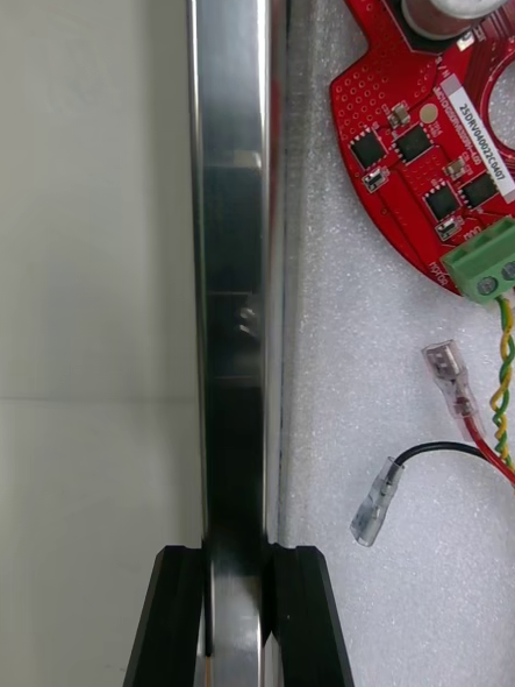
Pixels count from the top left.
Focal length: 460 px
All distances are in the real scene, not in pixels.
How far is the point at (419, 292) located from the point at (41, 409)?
0.101 metres
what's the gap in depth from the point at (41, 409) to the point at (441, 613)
0.027 metres
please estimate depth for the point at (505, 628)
0.148 metres
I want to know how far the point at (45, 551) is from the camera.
0.132 metres
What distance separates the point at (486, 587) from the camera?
0.144 metres
